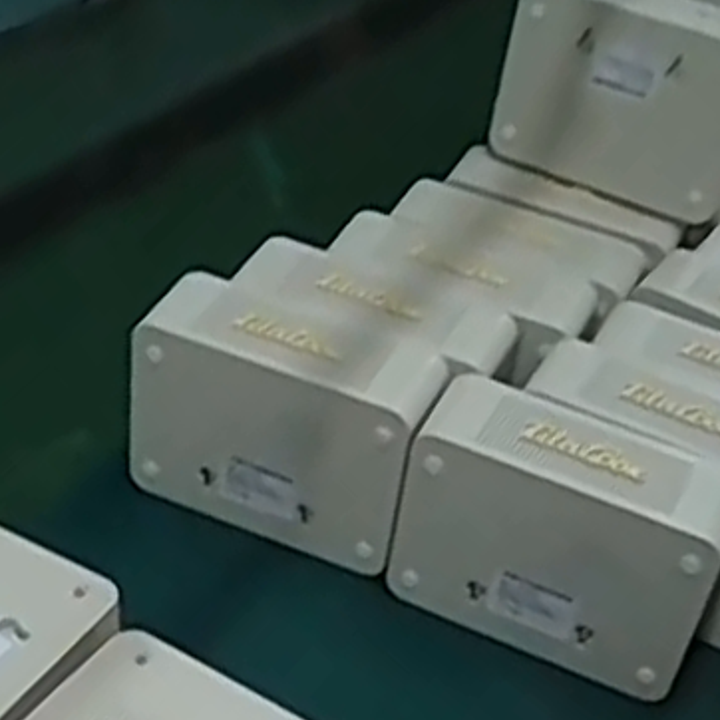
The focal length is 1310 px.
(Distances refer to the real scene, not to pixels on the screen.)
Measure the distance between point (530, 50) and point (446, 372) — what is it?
0.712 ft

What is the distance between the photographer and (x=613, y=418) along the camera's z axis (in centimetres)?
57.4

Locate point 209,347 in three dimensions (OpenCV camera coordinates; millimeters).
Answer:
(-67, -6, 581)

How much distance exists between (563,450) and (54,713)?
0.231 meters

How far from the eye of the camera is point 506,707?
0.666 m

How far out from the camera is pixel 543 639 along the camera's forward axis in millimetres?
582

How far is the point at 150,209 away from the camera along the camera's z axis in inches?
41.37

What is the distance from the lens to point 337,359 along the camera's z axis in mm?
580

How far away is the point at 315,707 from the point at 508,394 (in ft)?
0.752

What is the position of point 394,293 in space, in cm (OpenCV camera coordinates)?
(1.7, -3.2, 62.8)

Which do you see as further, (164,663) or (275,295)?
(275,295)

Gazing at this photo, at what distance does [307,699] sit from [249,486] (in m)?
0.152

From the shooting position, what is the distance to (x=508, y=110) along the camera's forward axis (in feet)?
2.439

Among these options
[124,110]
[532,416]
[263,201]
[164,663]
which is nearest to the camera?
[164,663]

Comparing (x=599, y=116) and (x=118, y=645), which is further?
(x=599, y=116)

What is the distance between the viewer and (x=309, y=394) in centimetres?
57.3

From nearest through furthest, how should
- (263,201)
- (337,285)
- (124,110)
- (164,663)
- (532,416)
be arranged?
1. (164,663)
2. (532,416)
3. (337,285)
4. (263,201)
5. (124,110)

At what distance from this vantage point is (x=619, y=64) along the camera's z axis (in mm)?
705

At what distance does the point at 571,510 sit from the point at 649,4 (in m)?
0.302

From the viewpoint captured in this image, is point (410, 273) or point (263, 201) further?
point (263, 201)

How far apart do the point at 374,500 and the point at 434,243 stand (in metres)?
0.146

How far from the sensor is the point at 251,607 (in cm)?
68.5

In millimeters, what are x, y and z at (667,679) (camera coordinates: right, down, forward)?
(134, 139, 561)
